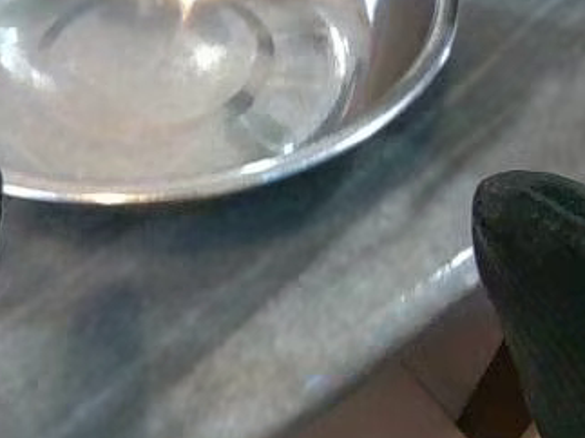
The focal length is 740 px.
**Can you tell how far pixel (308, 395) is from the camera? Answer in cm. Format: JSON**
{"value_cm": 14.2}

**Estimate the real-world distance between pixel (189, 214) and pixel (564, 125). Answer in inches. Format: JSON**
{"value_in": 3.8}

